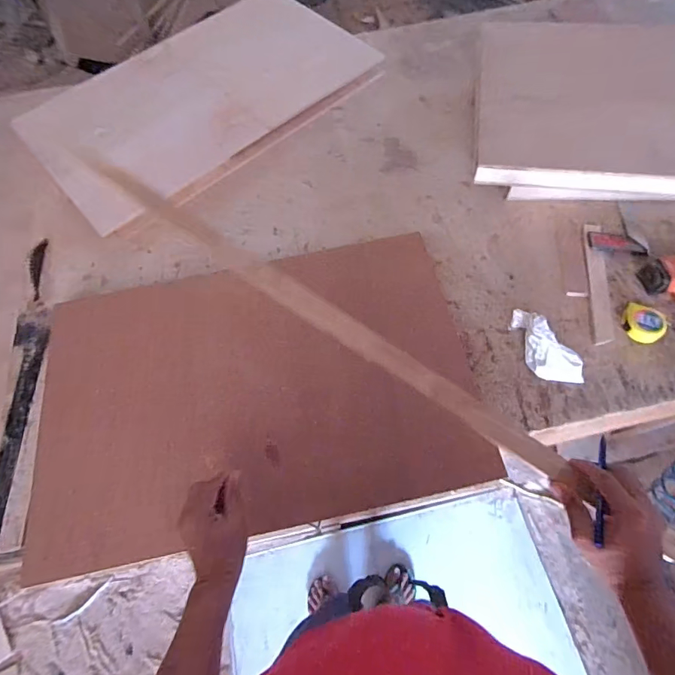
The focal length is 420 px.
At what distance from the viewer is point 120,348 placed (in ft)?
2.508

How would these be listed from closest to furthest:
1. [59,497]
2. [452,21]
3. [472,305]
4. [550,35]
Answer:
[59,497]
[472,305]
[550,35]
[452,21]

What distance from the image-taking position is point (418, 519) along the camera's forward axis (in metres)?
1.353

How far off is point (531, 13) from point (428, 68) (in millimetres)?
370

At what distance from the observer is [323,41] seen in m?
1.170

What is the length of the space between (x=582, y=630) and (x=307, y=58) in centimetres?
177.0

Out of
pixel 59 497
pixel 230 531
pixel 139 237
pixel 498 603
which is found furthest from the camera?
pixel 498 603

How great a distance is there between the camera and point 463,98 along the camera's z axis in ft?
3.343

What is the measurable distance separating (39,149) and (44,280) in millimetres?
351

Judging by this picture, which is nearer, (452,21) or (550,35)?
(550,35)

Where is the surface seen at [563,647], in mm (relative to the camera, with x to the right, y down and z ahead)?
(630, 864, 1179)

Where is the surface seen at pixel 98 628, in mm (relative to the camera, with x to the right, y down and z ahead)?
(-688, 837, 1232)

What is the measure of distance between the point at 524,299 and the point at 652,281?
23.2 centimetres

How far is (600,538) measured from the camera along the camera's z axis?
470 millimetres

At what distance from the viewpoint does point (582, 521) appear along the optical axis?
19.08 inches

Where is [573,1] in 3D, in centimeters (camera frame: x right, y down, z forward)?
(65.4, -92.9, 115.5)

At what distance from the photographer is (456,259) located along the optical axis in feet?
2.865

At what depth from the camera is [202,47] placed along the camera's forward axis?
1164 mm

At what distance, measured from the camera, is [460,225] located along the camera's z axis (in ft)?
2.974

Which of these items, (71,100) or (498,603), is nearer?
(71,100)

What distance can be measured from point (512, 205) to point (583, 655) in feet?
3.988

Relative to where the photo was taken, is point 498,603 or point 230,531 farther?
point 498,603

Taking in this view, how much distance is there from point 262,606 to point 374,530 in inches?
15.71
